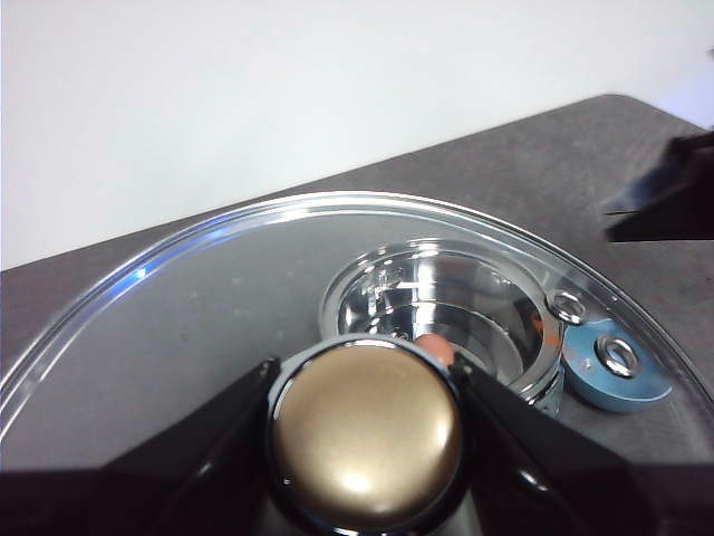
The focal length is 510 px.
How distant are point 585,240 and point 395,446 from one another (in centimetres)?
74.9

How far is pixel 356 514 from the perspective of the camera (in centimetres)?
9.2

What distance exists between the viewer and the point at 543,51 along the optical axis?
1004 mm

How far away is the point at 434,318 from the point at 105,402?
14.28 inches

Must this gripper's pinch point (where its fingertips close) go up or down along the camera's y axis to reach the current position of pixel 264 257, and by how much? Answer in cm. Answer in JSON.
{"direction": "up", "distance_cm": 4.3}

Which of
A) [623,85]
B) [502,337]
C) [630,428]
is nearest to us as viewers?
[502,337]

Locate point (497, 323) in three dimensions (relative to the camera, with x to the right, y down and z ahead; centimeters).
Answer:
(13.0, 5.4, 50.3)

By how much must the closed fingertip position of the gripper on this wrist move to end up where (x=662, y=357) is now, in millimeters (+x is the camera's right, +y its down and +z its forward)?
(115, 8, 65)

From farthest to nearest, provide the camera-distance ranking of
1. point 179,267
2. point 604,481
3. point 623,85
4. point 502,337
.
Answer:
1. point 623,85
2. point 502,337
3. point 179,267
4. point 604,481

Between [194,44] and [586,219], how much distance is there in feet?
2.128

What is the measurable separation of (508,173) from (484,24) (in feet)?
0.886

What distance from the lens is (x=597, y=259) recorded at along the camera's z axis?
735 millimetres

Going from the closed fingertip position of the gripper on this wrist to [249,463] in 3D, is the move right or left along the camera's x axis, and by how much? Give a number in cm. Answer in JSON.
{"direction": "left", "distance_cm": 2.3}

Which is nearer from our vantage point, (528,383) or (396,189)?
(528,383)

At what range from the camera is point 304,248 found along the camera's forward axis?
71.3 centimetres

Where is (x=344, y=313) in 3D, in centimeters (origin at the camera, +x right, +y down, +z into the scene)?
(-2.1, 4.3, 49.0)

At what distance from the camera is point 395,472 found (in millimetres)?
96

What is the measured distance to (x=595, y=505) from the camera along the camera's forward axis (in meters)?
0.065

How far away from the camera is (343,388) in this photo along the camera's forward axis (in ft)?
0.350

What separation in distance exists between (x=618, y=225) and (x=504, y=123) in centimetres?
79.2

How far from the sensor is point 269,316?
66.6cm

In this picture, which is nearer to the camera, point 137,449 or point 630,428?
point 137,449

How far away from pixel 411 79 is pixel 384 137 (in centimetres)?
11.5

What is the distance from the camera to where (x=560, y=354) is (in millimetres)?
465

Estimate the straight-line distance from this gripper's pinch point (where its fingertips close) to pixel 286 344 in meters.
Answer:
0.526

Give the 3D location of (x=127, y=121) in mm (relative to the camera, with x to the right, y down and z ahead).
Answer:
(-354, -220, 759)
